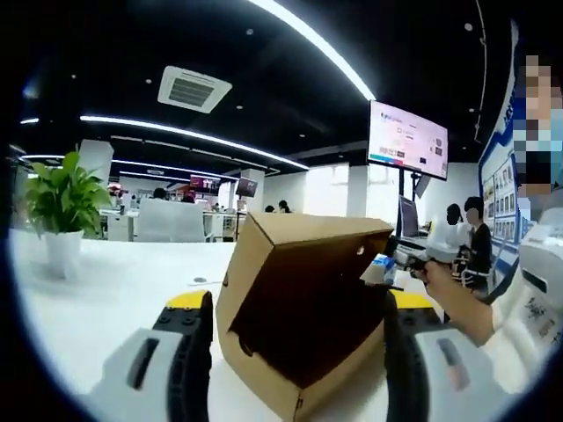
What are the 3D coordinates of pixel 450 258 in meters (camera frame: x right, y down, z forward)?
(0.259, 0.074, 0.220)

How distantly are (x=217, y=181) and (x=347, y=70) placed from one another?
9.863 ft

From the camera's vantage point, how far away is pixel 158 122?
2.610 m

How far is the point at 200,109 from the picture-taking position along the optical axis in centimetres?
230.8

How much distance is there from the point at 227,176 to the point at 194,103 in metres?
3.560

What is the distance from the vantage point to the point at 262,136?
396.5 cm

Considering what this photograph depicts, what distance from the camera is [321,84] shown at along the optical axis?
6.922 ft

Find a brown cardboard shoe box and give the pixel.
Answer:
[300,309]

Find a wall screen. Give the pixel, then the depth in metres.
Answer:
(406, 141), 0.836 metres

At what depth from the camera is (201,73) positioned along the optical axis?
149.7 centimetres

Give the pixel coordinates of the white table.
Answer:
[106,299]

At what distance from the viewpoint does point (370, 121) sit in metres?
0.815

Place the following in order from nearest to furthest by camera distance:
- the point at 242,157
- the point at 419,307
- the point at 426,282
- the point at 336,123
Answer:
the point at 419,307
the point at 426,282
the point at 336,123
the point at 242,157

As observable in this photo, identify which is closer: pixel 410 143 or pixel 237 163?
pixel 410 143

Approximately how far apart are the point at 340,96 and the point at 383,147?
6.843 feet

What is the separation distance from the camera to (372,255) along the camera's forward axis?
0.339 m

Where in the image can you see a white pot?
(63, 255)

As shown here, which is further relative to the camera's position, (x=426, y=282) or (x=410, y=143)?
(x=410, y=143)

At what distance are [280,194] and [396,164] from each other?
5.406 metres

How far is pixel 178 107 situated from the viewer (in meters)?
2.314

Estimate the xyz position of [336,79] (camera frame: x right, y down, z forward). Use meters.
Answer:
(0.550, -1.789, 1.953)
